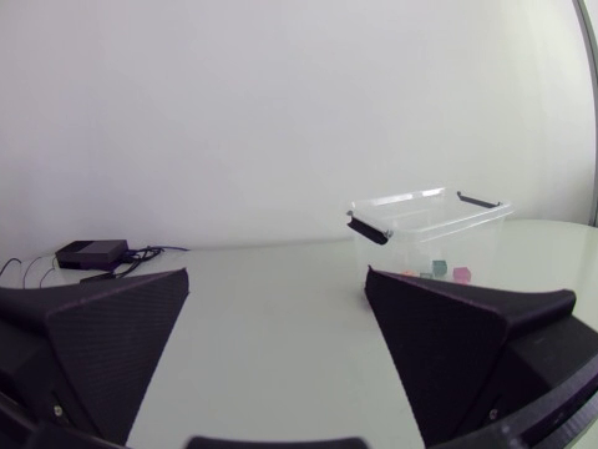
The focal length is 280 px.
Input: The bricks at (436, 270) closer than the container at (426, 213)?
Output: yep
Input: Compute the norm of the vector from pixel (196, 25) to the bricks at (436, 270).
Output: 83.0 cm
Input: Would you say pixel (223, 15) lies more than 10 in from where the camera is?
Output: yep
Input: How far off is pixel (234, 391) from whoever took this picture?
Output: 31.9 cm
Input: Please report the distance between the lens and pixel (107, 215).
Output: 77.4 cm
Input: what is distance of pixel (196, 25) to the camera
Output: 61.3 cm
